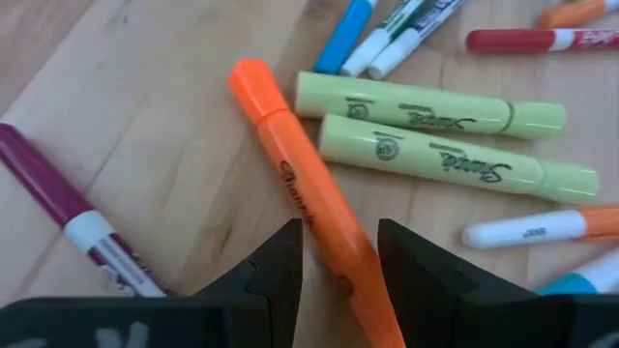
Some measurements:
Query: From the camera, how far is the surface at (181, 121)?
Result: About 128 millimetres.
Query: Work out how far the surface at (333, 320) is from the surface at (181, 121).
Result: About 97 millimetres.
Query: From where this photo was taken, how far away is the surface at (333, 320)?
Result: About 112 millimetres.
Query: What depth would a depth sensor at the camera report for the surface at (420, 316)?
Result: About 75 millimetres.
